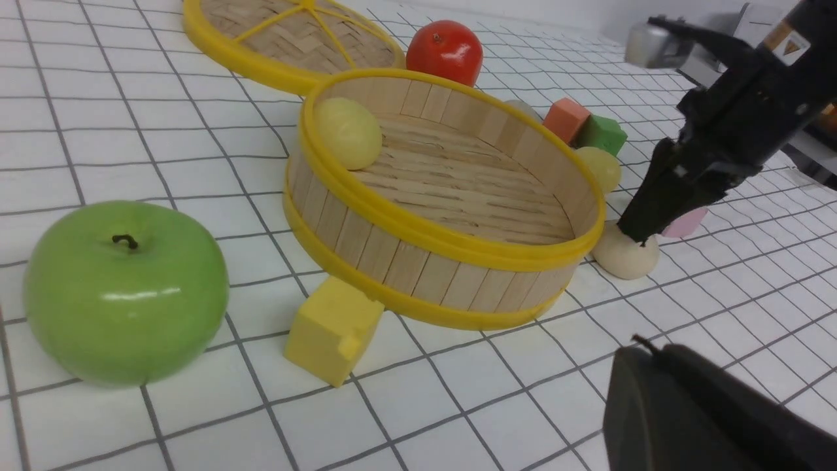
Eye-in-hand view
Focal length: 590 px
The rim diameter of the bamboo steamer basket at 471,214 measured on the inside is 20.9 cm.
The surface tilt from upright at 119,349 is 8 degrees.
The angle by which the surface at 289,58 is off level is 5 degrees.
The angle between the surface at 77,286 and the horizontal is 41 degrees.
